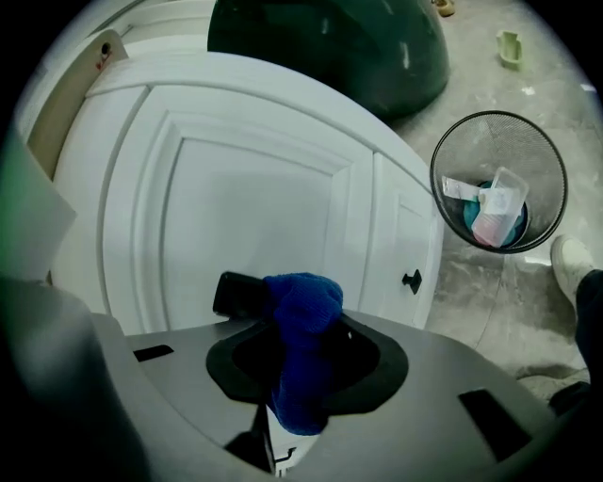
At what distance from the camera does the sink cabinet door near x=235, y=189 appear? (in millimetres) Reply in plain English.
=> Along the camera's viewing axis, the sink cabinet door near x=235, y=189 is 91 mm out.
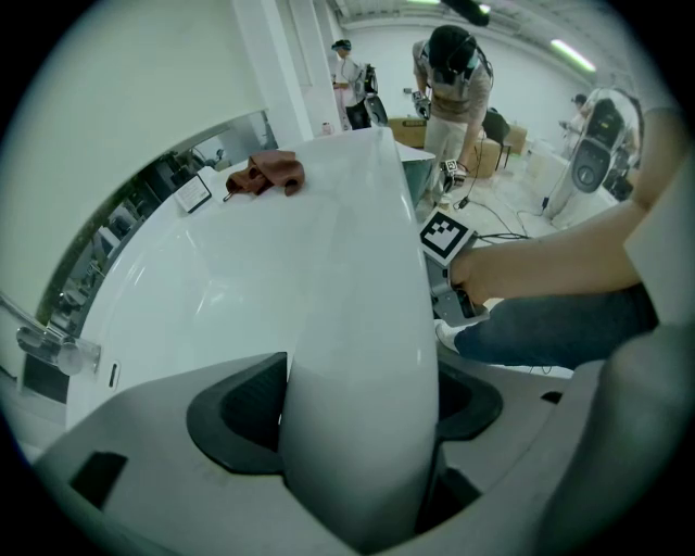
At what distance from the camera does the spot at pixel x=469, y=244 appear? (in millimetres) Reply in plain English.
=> Along the camera's viewing axis, the spot at pixel x=469, y=244 is 181 mm out.
